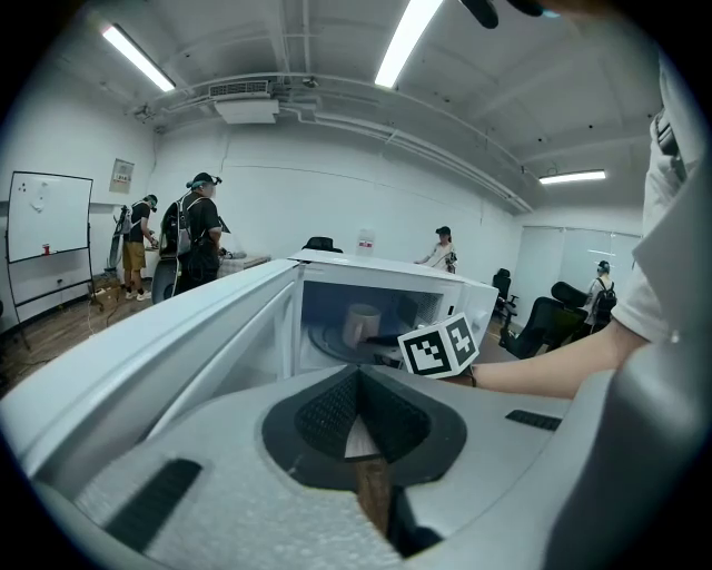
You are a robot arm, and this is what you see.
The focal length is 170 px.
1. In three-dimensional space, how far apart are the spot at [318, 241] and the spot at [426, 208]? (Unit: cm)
~206.6 centimetres.
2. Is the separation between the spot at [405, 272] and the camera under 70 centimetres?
Yes.
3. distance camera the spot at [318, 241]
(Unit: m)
~1.868 metres.
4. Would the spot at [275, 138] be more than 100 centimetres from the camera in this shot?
Yes.
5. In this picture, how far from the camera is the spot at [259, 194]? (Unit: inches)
~87.9 inches.
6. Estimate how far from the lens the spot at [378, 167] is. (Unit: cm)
~244.7 centimetres.
